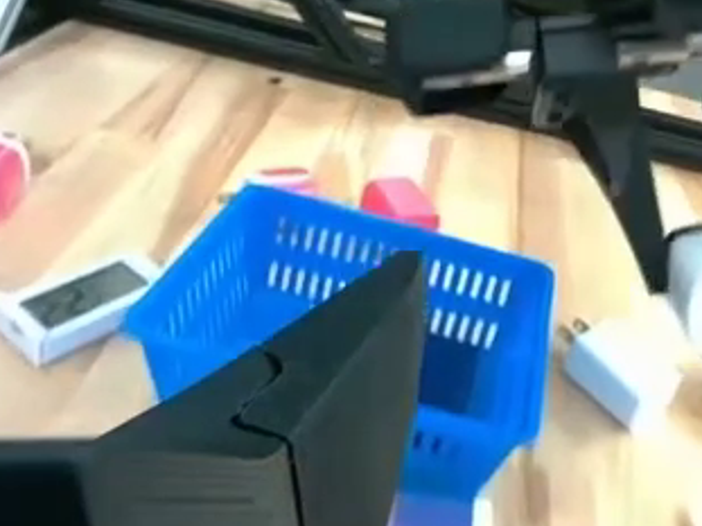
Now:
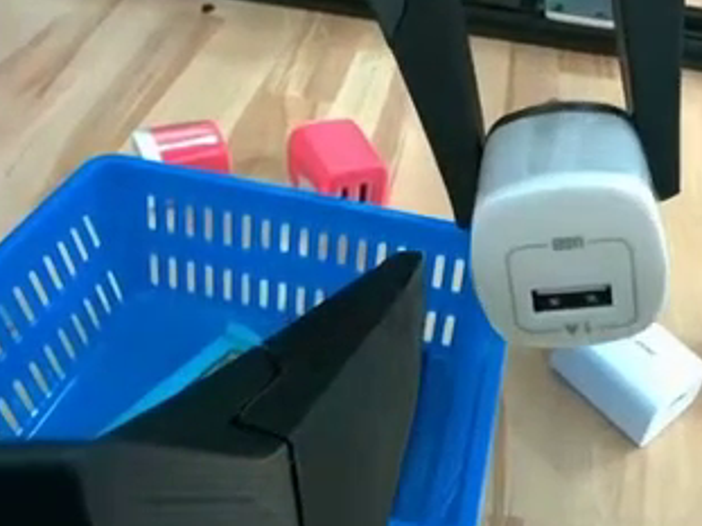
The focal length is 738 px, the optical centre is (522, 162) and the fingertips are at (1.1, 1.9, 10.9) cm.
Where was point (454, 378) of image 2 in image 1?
[494, 369]
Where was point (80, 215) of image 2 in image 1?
[237, 228]
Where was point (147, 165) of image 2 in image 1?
[292, 195]
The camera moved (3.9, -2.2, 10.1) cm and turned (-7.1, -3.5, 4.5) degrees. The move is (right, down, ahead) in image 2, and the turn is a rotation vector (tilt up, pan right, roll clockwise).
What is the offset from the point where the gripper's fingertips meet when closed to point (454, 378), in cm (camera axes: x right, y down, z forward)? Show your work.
Same point in image 1: (494, 369)
Lens distortion: small
With the camera's turn undone = (494, 369) rotated by (7.1, 3.5, -4.5) degrees = (552, 273)
Disparity in y = 273 - 378 = -105 px
Pixels from centre = 273 - 162 = 111 px
Depth = (focal length * move down - pixels from centre * move ahead) / disparity = (738 * (-2.2) - 111 * 10.1) / (-105) = (-1623.6 - 1121.1) / (-105) = -2744.7 / (-105) = 26.1 cm
Right of the camera = (x - centre x) * depth / focal length = (454 - 522) * 26.1 / 738 = -2.4 cm
Down from the camera = (y - centre y) * depth / focal length = (378 - 162) * 26.1 / 738 = 7.6 cm
Offset = (right, down, depth) - fingertips = (-2.4, 7.6, 26.1) - (1.1, 1.9, 10.9) = (-3.5, 5.7, 15.2) cm
Between the fingers? no
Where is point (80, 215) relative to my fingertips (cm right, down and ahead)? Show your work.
Same point in image 1: (237, 228)
Lens distortion: small
With the camera's turn undone = (237, 228) rotated by (7.1, 3.5, -4.5) degrees = (291, 156)
Disparity in x = 291 - 80 = 211 px
Pixels from centre = 291 - 522 = -231 px
Depth = (focal length * move right - pixels from centre * move ahead) / disparity = (738 * 3.9 - (-231) * 10.1) / 211 = (2878.2 - (-2333.1)) / 211 = 5211.3 / 211 = 24.7 cm
Right of the camera ~ -15.0 cm
Down from the camera ~ 1.8 cm
Offset = (right, down, depth) - fingertips = (-15.0, 1.8, 24.7) - (1.1, 1.9, 10.9) = (-16.1, -0.1, 13.8) cm
Between the fingers? no
